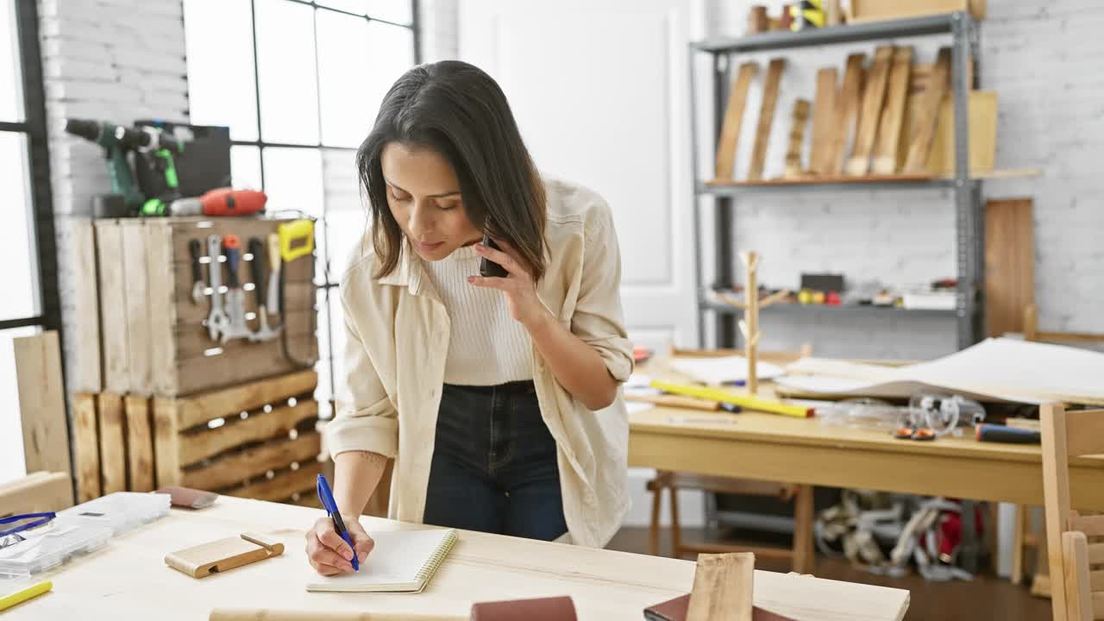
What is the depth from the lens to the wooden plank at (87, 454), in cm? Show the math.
Edges: (82, 392), (87, 500)
Real span parallel to the image plane ≈ 31.9 cm
Apparent span = √((87 − 82)² + (500 − 392)²) = 108 px
Focal length ≈ 970 px
Depth = focal length × real span ÷ apparent span = 970 × 31.9 ÷ 108 = 286.5 cm
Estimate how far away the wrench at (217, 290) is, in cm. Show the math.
Edges: (212, 235), (220, 341)
Real span parallel to the image plane ≈ 31.4 cm
Apparent span = √((220 − 212)² + (341 − 235)²) = 106 px
Depth = focal length × real span ÷ apparent span = 970 × 31.4 ÷ 106 = 287.3 cm
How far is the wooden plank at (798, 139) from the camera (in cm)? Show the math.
Edges: (801, 99), (792, 179)
Real span parallel to the image plane ≈ 36.6 cm
Apparent span = √((801 − 792)² + (179 − 99)²) = 81 px
Depth = focal length × real span ÷ apparent span = 970 × 36.6 ÷ 81 = 438.3 cm
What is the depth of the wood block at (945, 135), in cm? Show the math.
Edges: (974, 90), (974, 175)
Real span parallel to the image plane ≈ 35.5 cm
Apparent span = 175 − 90 = 85 px
Depth = focal length × real span ÷ apparent span = 970 × 35.5 ÷ 85 = 405.1 cm
